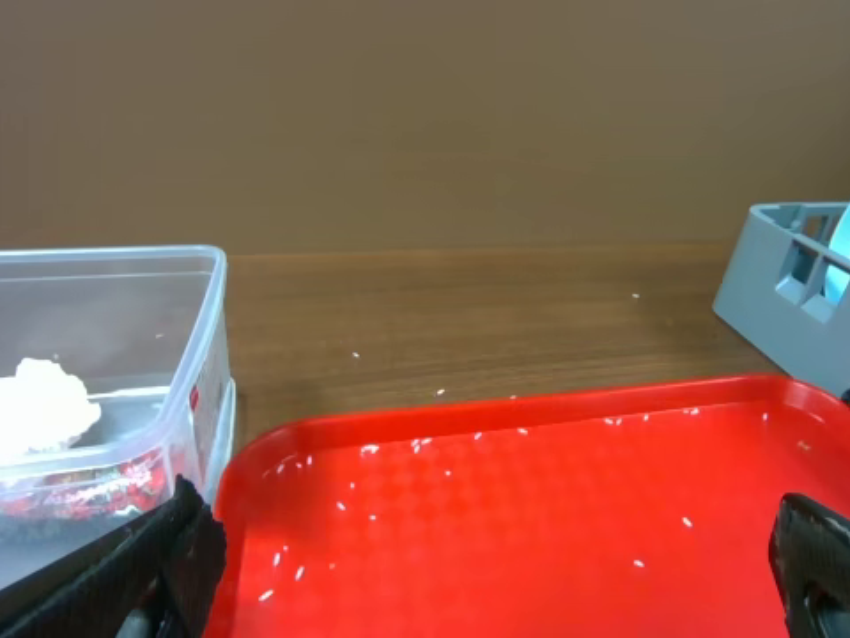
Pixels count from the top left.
how far in front of the tool tip is the red tray at pixel [560, 514], along the approach
[inches] -> The red tray at pixel [560, 514] is 6.6in ahead.
How far do I need to slide sideways to line up with the red tray at pixel [560, 514] (inches)? -> Maybe 1.4in to the right.
How much approach distance remains between the fingertips and the grey rack at pixel [824, 339] (inches)? -> About 12.2in along the axis.
